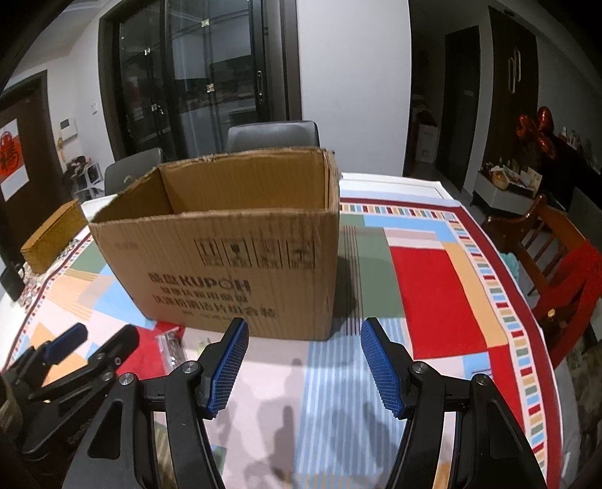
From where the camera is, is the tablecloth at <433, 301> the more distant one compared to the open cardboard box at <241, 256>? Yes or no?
Yes

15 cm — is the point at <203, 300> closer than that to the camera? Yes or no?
No

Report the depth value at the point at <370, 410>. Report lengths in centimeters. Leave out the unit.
16.8

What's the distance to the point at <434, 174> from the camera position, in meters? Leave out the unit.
2.565

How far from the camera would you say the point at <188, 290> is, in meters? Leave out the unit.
0.185

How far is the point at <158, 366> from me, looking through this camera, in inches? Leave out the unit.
7.9

